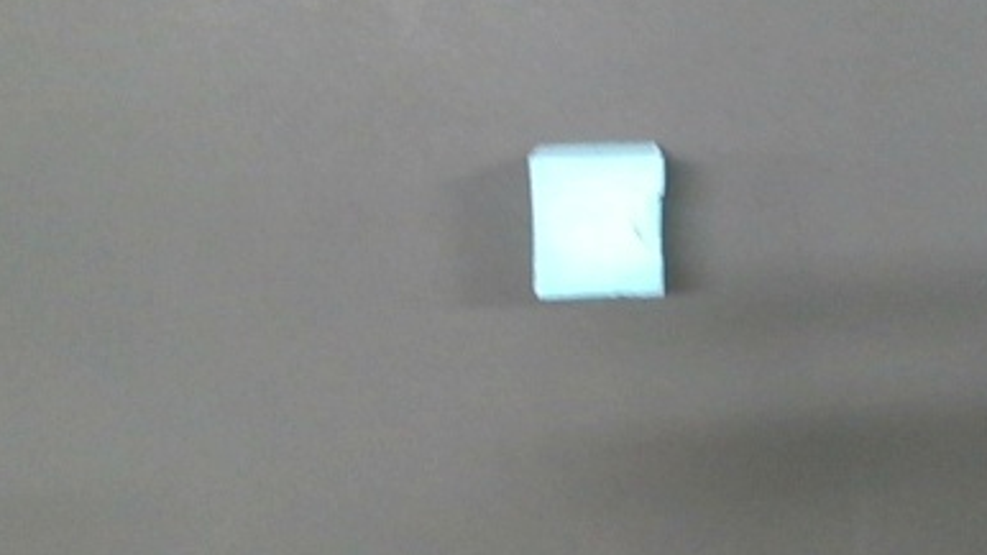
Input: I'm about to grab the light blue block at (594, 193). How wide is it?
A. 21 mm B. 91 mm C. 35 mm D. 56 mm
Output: D. 56 mm
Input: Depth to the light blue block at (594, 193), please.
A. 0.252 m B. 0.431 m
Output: B. 0.431 m
